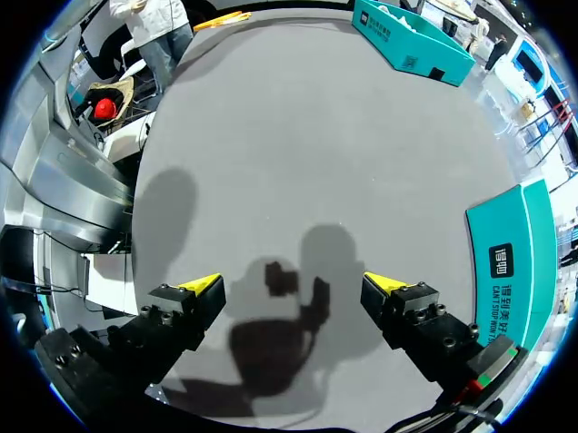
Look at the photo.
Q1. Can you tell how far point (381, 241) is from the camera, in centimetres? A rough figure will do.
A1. 25 centimetres.

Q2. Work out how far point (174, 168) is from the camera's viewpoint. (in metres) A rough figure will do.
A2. 0.29 metres.

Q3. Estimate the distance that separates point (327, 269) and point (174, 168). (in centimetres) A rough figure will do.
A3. 30 centimetres.

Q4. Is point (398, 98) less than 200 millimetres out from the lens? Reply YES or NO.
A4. NO.

